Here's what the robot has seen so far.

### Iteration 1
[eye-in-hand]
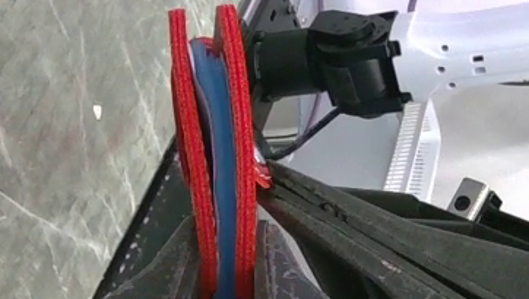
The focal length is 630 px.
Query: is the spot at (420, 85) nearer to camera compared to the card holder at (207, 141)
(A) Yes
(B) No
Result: B

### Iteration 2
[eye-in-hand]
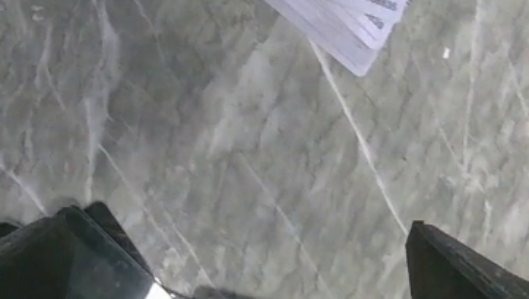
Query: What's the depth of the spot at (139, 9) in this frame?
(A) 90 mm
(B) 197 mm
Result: B
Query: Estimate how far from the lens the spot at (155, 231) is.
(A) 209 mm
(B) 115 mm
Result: A
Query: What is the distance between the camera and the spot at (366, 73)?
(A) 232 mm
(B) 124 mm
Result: A
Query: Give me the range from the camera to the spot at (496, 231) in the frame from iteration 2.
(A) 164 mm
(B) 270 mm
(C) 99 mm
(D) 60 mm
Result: B
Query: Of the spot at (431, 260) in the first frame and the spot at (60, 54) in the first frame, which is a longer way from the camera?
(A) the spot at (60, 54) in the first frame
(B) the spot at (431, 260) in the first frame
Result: A
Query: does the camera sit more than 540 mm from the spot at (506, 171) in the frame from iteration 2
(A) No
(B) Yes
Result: A
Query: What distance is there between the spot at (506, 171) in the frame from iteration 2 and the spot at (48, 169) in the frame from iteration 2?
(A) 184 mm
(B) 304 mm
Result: A
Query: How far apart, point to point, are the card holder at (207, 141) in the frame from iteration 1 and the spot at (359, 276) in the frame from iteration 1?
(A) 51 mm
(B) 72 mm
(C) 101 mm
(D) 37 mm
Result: B
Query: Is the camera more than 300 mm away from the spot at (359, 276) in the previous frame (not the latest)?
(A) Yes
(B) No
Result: B
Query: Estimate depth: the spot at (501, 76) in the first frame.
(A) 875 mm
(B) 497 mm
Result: B
